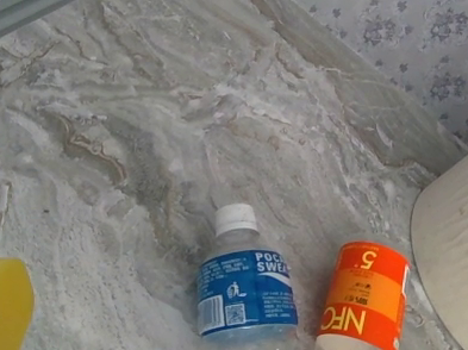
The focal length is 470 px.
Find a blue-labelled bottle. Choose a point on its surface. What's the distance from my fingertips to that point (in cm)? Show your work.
Where the fingertips would meet: at (262, 286), depth ≈ 9.3 cm
Blue-labelled bottle: at (245, 306), depth ≈ 29.0 cm
Ahead = object depth − fingertip depth = 29.0 − 9.3 = 19.7 cm
Right of the fingertips ≈ -0.7 cm
Down from the fingertips ≈ 8.7 cm
Distance = √(ahead² + right² + down²) = √(19.7² + (-0.7)² + 8.7²) = 21.5 cm
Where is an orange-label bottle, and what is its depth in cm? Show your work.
Position in the image: (367, 288)
Opposite edges: (359, 338), (384, 245)
Size in pixels = √((384 − 359)² + (338 − 245)²) = 96 px
True size ≈ 7.3 cm
Depth = focal length × true size / size in pixels = 470 × 7.3 / 96 = 35.7 cm
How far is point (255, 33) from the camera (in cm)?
54.5
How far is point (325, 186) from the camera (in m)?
0.459
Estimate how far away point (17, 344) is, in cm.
9.0
